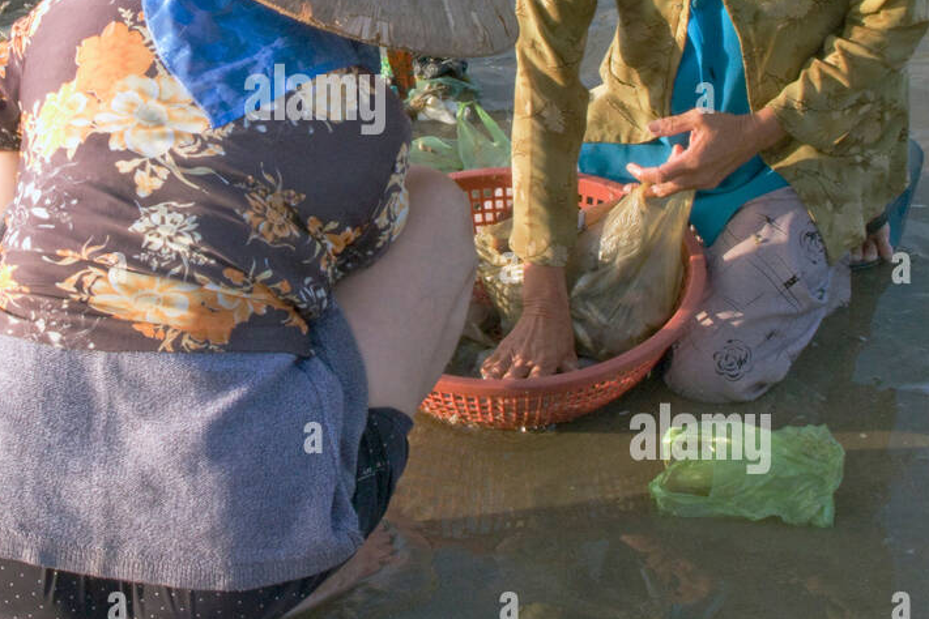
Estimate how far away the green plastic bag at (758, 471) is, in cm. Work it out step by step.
Edges: (665, 464), (842, 479)
Actual size ≈ 29.1 cm
Apparent size = sqrt((842 - 665)^2 + (479 - 464)^2) = 178 px
Focal length ≈ 1570 px
Distance from the camera = focal length * actual size / apparent size = 1570 * 29.1 / 178 = 256.7 cm
